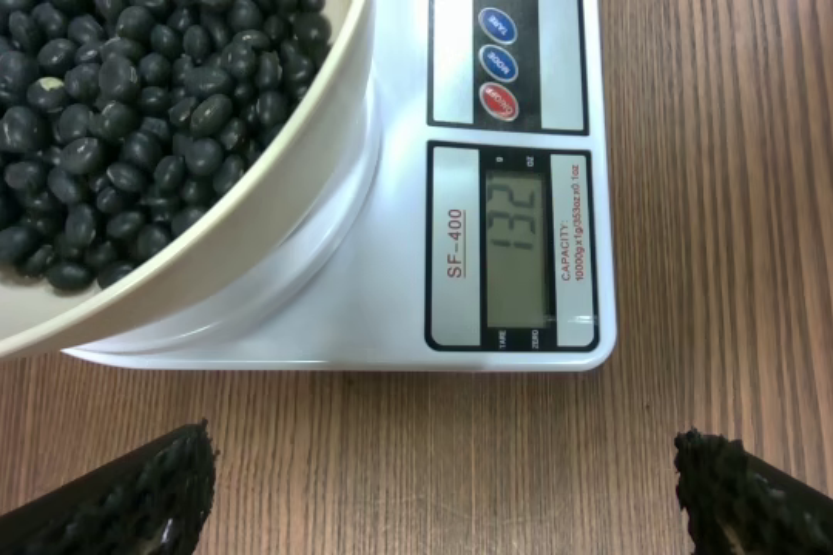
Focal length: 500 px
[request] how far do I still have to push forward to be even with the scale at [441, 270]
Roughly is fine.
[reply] 3 in
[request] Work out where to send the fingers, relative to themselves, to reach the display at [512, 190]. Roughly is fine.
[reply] 1 in to the right, 1 in up, 4 in forward
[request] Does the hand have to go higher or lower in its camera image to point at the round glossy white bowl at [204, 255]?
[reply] up
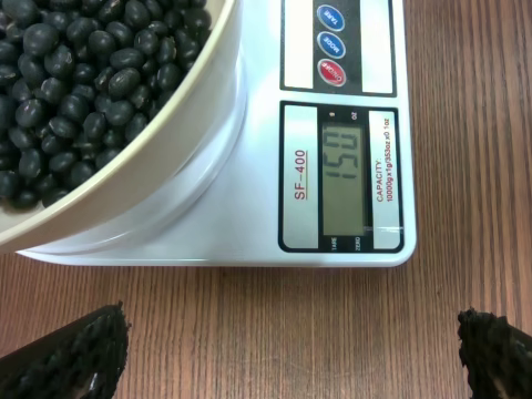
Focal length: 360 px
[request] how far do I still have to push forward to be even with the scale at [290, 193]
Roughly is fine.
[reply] 3 in
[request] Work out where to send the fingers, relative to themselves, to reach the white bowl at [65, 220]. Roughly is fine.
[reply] 2 in to the left, 1 in up, 0 in back
